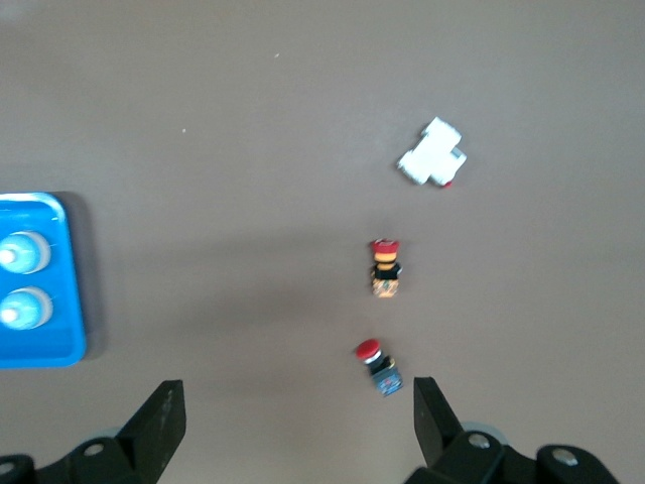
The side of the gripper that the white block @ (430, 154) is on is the right.
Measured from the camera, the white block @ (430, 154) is 510 mm away.
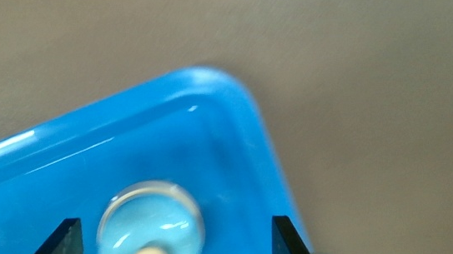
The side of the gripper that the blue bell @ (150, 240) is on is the left.
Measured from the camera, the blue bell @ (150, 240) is 171 mm away.
